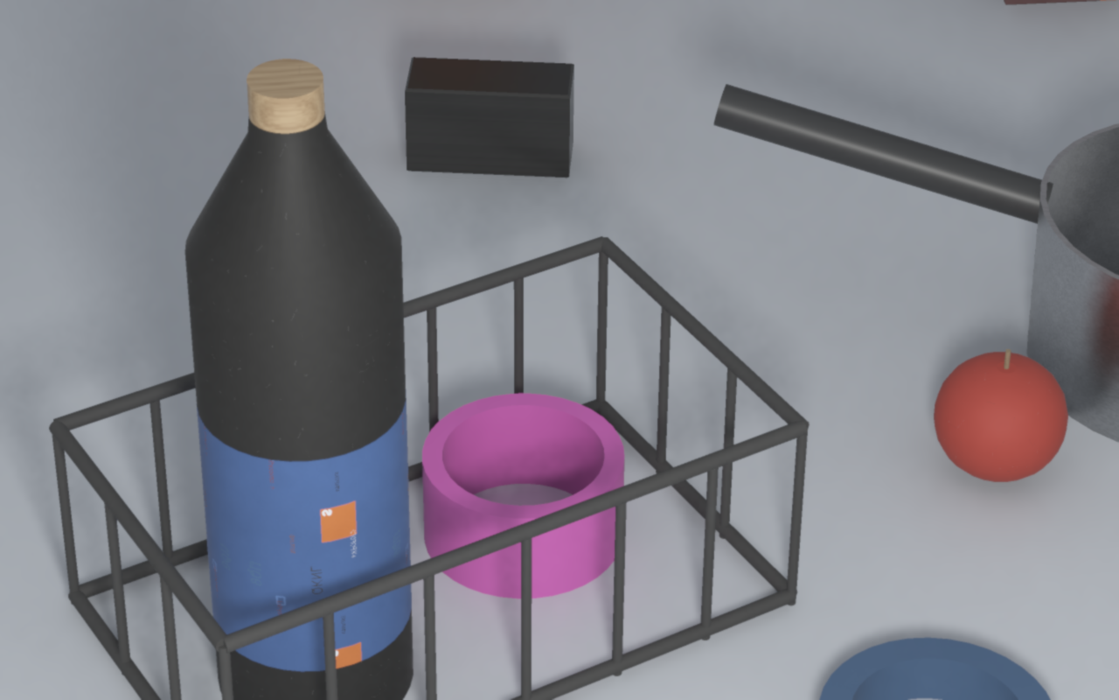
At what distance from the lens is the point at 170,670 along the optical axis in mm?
1322

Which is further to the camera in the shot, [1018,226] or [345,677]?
[1018,226]

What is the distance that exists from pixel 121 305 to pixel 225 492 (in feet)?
1.153

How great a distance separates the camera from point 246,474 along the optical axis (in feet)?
4.181

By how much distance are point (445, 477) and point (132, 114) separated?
44.0 cm

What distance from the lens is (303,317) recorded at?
122.2 centimetres

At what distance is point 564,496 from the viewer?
1493mm

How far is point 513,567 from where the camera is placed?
1421 mm

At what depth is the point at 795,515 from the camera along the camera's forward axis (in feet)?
4.588

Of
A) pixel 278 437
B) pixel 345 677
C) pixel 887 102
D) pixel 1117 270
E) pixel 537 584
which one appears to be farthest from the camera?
pixel 887 102

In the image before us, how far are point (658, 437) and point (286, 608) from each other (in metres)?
0.255

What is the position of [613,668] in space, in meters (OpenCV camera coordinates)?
(0.024, 0.143, 1.384)

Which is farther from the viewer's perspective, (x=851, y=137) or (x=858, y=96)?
(x=858, y=96)

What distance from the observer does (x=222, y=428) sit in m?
1.269

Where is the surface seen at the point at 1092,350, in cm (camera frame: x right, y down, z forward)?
(26.1, 0.0, 151.4)

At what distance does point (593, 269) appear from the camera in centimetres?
164.9

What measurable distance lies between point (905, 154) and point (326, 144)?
0.424 metres

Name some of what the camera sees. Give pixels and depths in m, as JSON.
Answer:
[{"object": "block", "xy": [489, 117], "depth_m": 1.700}]
